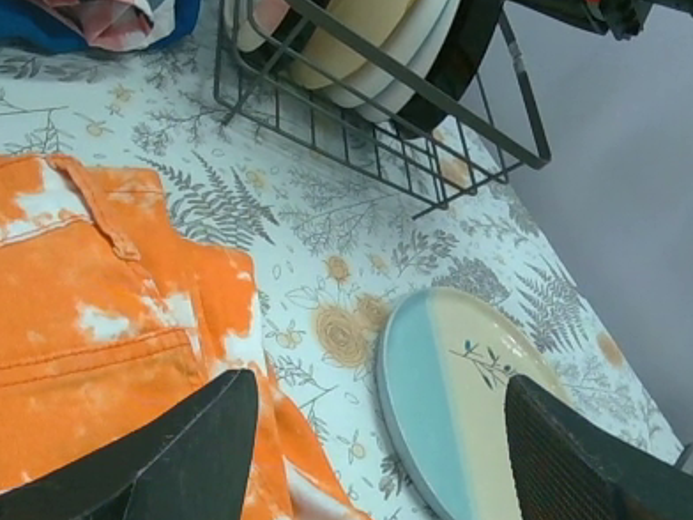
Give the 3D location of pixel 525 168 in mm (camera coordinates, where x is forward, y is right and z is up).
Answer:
(777, 202, 101)

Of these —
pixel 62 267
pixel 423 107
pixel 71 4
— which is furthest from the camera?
pixel 423 107

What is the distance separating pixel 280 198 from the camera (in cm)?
47.6

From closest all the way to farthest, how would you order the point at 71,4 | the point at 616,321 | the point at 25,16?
1. the point at 25,16
2. the point at 71,4
3. the point at 616,321

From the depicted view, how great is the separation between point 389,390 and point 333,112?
0.864 ft

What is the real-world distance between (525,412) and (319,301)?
1.062 feet

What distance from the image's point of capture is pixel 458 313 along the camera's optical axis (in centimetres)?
52.4

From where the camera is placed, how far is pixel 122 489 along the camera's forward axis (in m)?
0.084

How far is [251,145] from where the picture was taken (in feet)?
1.606

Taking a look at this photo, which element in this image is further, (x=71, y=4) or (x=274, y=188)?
(x=274, y=188)

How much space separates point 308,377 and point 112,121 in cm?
18.8

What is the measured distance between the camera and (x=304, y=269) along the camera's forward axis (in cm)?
45.1

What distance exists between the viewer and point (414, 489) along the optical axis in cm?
40.2

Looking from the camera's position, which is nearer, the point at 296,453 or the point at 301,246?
the point at 296,453

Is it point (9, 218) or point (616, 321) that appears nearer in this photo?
point (9, 218)

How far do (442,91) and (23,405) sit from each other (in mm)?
347

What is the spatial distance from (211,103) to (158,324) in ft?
0.755

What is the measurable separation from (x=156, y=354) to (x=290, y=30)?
23.8 centimetres

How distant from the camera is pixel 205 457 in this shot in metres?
0.111

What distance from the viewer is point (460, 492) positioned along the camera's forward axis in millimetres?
416

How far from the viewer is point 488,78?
2.551ft

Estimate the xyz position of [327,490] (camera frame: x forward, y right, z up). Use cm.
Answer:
(33.6, -0.9, -11.4)

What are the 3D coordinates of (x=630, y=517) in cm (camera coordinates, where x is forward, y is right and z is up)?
(7.1, 3.0, -2.7)
